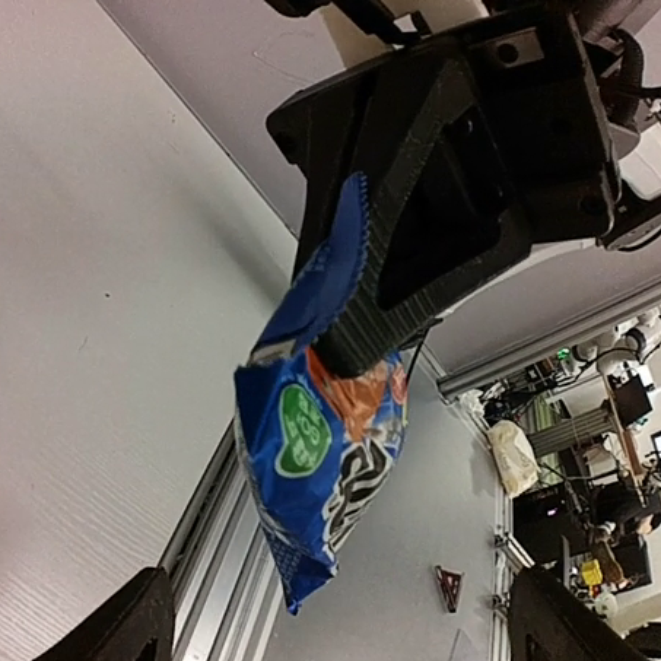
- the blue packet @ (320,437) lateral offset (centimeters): 0.4 left
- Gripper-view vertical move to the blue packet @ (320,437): up
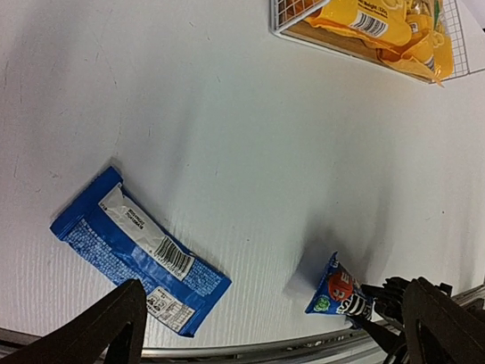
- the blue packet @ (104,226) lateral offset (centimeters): 11.6 left
